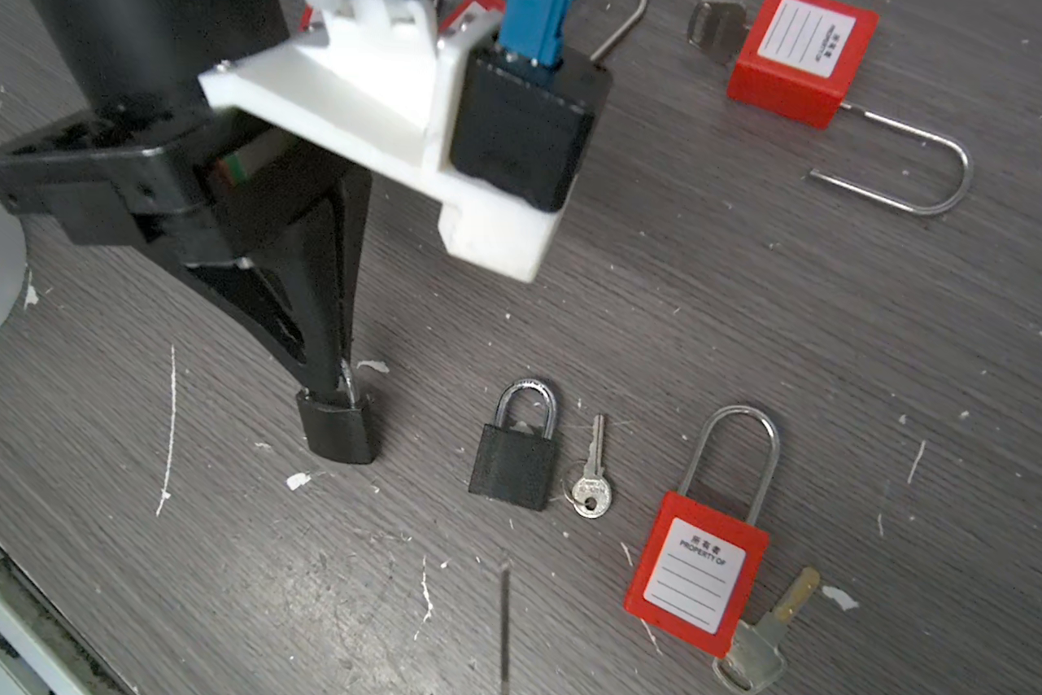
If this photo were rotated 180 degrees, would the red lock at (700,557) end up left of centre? yes
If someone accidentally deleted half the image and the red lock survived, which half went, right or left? left
